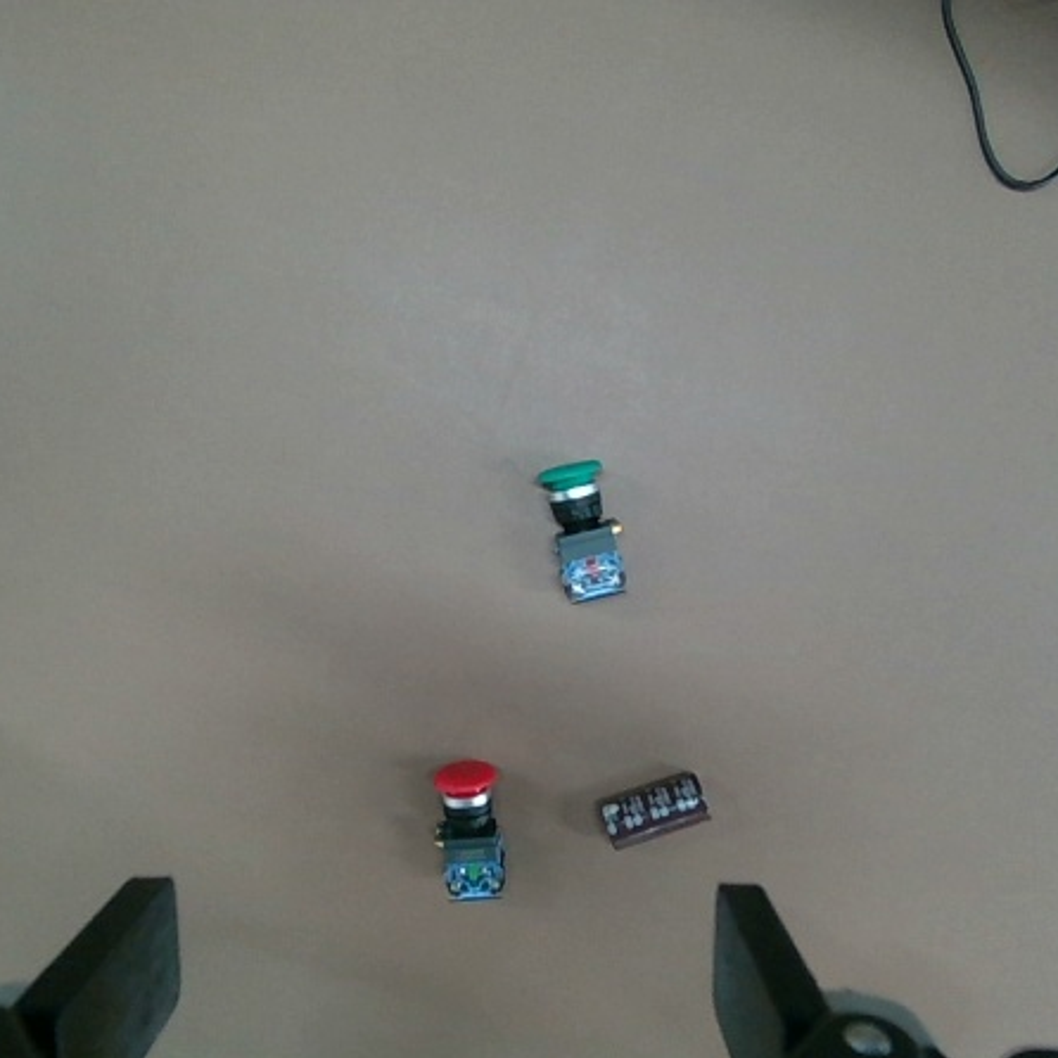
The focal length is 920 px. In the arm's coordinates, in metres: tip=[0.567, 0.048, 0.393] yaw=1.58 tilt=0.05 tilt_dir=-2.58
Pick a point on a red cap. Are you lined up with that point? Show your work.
Red cap: at (470, 776)
Where the gripper would land: (508, 621)
Offset right in the image ≈ -0.023 m
Offset up in the image ≈ -0.090 m
Image right, in the arm's axes = (cos(yaw), sin(yaw)) = (cos(1.58), sin(1.58)) = (-0.009, 1.000)
Image up, in the arm's axes = (-sin(yaw), cos(yaw)) = (-1.000, -0.009)
Move = offset right * image right + offset up * image up = -0.023 * (-0.009, 1.000) + (-0.090) * (-1.000, -0.009) = (0.090, -0.022) m
New position = tip + move = (0.567, 0.048) + (0.090, -0.022) = (0.657, 0.026) m
Distance to move = sqrt(0.090^2 + (-0.022)^2) = 0.093 m
Lined up (within 0.02 m)? 0.093 >= 0.02, so no
